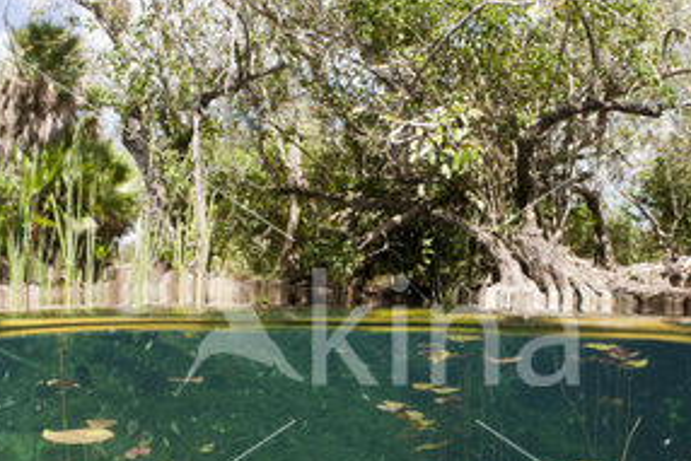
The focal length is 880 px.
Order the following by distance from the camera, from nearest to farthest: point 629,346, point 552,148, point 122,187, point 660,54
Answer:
point 629,346
point 660,54
point 552,148
point 122,187

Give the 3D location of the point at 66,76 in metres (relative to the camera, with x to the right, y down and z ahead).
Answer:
(-4.66, -2.55, 15.45)

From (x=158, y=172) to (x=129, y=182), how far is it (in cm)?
496

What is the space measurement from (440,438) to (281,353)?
313cm

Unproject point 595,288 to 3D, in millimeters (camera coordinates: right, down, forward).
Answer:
(3110, 724, 10799)

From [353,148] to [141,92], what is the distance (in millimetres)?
3034

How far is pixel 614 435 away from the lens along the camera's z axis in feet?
45.0

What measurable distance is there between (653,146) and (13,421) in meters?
12.6

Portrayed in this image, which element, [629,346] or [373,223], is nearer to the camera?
[629,346]

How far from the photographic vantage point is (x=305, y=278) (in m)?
13.0

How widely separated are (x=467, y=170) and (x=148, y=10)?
4.80m

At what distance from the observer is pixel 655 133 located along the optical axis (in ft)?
53.2

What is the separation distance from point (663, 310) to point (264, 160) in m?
5.76

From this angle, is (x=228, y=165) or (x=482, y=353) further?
(x=228, y=165)

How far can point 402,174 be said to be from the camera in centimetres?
1224

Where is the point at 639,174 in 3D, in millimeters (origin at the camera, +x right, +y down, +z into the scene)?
(5414, -1005, 16203)

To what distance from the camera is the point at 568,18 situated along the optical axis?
1070 centimetres

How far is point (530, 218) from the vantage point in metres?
11.6

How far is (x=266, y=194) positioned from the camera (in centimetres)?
1356

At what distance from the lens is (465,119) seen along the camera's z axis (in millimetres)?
10203

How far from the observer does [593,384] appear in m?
11.7

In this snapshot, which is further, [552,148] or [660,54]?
[552,148]

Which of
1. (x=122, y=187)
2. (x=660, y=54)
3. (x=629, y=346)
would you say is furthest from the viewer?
(x=122, y=187)
